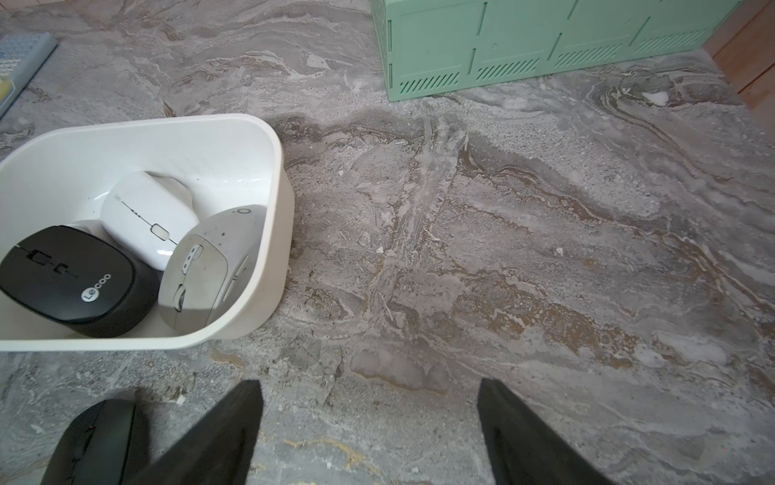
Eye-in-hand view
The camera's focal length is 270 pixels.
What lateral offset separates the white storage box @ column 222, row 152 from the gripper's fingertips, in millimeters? 143 left
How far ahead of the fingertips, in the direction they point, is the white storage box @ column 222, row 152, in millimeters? 199
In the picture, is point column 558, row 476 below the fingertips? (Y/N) Y
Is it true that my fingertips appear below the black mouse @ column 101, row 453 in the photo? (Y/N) N
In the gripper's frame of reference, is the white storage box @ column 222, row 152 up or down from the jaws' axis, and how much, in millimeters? 42 up
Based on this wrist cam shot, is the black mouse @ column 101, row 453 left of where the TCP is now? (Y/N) Y
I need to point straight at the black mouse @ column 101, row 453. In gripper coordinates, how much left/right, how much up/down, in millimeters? 174 left, then 105 down
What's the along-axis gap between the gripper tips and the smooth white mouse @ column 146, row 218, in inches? 6.2
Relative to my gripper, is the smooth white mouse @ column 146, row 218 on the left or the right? left
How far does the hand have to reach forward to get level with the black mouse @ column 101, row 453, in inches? 1.3
